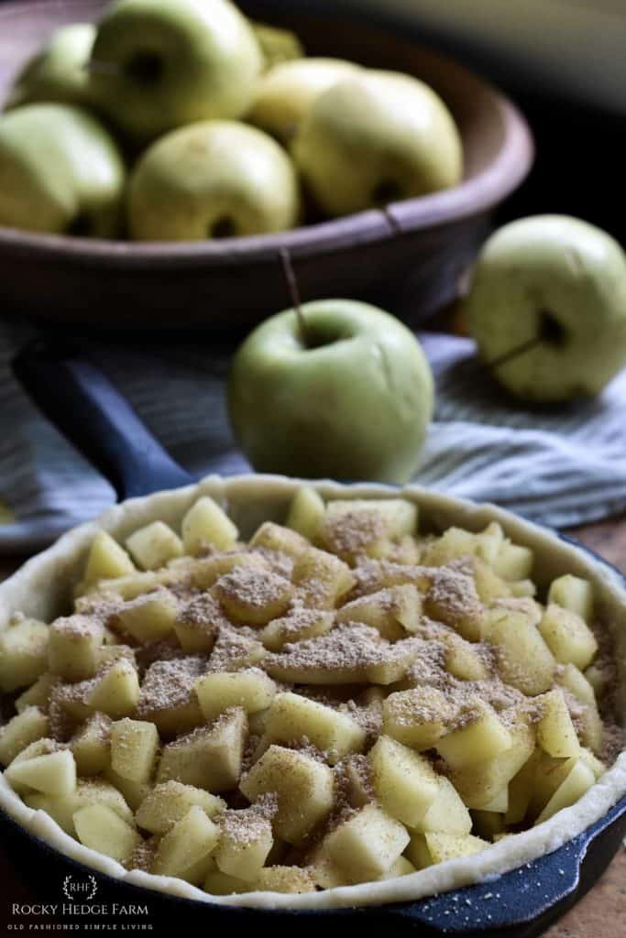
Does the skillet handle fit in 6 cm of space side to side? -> yes
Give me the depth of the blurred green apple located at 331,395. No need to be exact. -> 70 cm
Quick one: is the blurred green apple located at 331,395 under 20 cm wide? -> yes
